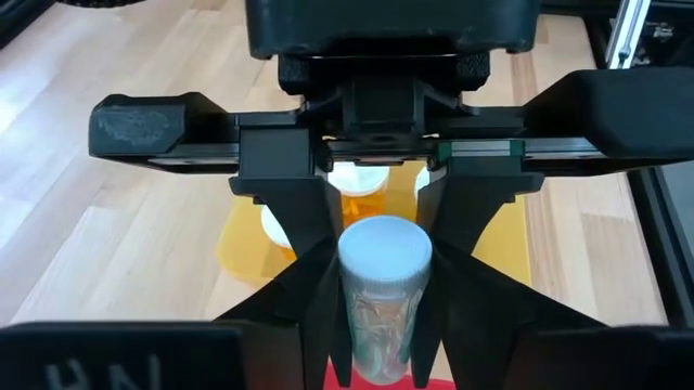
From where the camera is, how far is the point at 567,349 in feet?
0.148

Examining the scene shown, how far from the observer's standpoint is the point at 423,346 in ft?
0.379

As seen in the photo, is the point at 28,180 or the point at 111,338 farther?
the point at 28,180

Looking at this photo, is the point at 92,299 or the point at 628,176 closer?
the point at 92,299

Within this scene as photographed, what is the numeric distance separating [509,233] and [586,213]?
115mm

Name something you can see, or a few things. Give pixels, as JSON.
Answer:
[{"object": "small clear medicine bottle", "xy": [380, 319]}]

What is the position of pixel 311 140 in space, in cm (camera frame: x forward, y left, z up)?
(11.1, 1.2, 1.9)

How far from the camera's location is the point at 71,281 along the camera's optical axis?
276mm

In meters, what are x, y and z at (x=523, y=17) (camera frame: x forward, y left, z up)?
(0.066, -0.033, 0.035)

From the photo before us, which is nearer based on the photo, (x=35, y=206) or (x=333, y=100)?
(x=333, y=100)

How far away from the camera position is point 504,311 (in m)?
0.062

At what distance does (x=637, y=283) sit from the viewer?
26.4 centimetres

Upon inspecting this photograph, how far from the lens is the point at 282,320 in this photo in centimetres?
6.0

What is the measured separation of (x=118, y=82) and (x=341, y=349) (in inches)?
16.90

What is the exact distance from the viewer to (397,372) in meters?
0.125

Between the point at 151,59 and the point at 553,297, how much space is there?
0.491m

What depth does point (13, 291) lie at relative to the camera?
0.272 meters

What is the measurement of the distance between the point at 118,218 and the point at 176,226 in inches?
2.15
